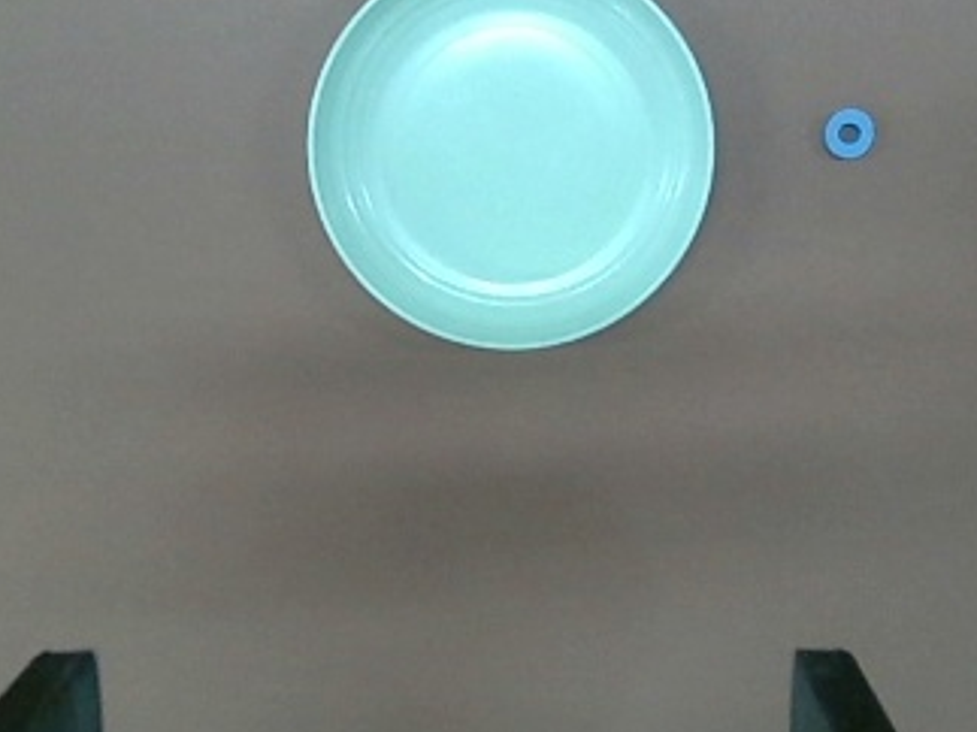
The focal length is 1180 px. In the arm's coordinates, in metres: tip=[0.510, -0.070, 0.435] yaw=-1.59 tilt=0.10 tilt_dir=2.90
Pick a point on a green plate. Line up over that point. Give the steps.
Green plate: at (509, 143)
Spot straight below the gripper: (521, 200)
Error right in the picture ≈ -0.006 m
Error up in the picture ≈ 0.028 m
Picture right, in the arm's axes = (cos(yaw), sin(yaw)) = (cos(-1.59), sin(-1.59)) = (-0.019, -1.000)
Picture up, in the arm's axes = (-sin(yaw), cos(yaw)) = (1.000, -0.019)
Move = error right · picture right + error up · picture up = -0.006 · (-0.019, -1.000) + 0.028 · (1.000, -0.019) = (0.028, 0.005) m
New position = tip + move = (0.510, -0.070) + (0.028, 0.005) = (0.538, -0.065) m
Distance to move = √(0.028² + 0.005²) = 0.028 m
Lined up to begin with (within 0.02 m)? 0.028 ≥ 0.02, so no
